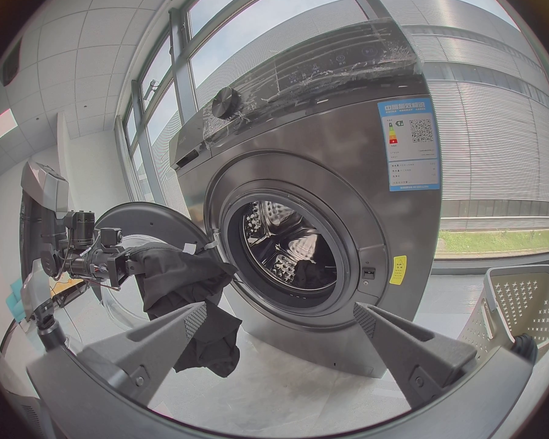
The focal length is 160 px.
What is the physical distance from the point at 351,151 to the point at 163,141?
2.27 meters

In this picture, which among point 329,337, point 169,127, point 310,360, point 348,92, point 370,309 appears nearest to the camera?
point 370,309

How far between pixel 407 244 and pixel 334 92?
8.72 inches

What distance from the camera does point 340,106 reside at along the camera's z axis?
0.16 meters

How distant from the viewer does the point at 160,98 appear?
4.645 ft

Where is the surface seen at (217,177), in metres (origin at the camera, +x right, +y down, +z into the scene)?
(-0.126, -0.093, 0.330)

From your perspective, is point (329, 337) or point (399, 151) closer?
point (399, 151)

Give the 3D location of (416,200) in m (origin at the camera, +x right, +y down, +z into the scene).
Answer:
(0.175, -0.024, 0.155)

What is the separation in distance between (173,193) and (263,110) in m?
2.15

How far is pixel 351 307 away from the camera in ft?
0.89

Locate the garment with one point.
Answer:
(179, 284)

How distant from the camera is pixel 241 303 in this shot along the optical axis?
497 mm

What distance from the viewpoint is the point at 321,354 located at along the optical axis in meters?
0.38

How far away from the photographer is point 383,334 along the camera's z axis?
2.39 inches

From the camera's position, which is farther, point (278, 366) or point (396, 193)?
point (278, 366)

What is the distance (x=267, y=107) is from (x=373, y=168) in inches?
6.71

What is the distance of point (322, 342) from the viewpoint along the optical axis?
1.166 feet

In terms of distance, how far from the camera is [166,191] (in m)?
2.02
